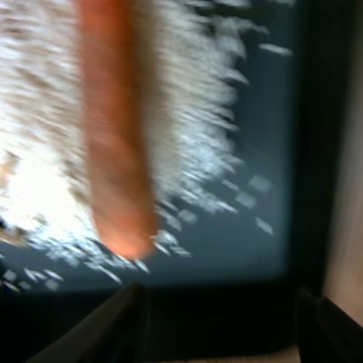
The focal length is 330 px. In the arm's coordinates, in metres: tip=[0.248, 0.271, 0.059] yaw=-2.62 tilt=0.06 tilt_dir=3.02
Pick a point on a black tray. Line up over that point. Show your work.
Black tray: pixel (287, 191)
Going straight down, the gripper lands at: (214, 189)
Error right in the image ≈ 0.035 m
Error up in the image ≈ -0.002 m
Image right, in the arm's axes = (cos(yaw), sin(yaw)) = (cos(-2.62), sin(-2.62)) = (-0.867, -0.498)
Image up, in the arm's axes = (-sin(yaw), cos(yaw)) = (0.498, -0.867)
Move = error right × image right + error up × image up = 0.035 × (-0.867, -0.498) + (-0.002) × (0.498, -0.867) = (-0.031, -0.016) m
Goal = tip + move = (0.248, 0.271) + (-0.031, -0.016) = (0.217, 0.255) m
Distance to move = √((-0.031)² + (-0.016)²) = 0.035 m
Lined up to begin with (within 0.02 m)? 0.035 ≥ 0.02, so no
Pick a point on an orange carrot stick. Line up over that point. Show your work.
Orange carrot stick: pixel (117, 131)
Going straight down, the gripper lands at: (214, 189)
Error right in the image ≈ -0.033 m
Error up in the image ≈ 0.036 m
Image right, in the arm's axes = (cos(yaw), sin(yaw)) = (cos(-2.62), sin(-2.62)) = (-0.867, -0.498)
Image up, in the arm's axes = (-sin(yaw), cos(yaw)) = (0.498, -0.867)
Move = error right × image right + error up × image up = -0.033 × (-0.867, -0.498) + 0.036 × (0.498, -0.867) = (0.047, -0.015) m
Goal = tip + move = (0.248, 0.271) + (0.047, -0.015) = (0.295, 0.256) m
Distance to move = √(0.047² + (-0.015)²) = 0.049 m
Lined up to begin with (within 0.02 m)? 0.049 ≥ 0.02, so no
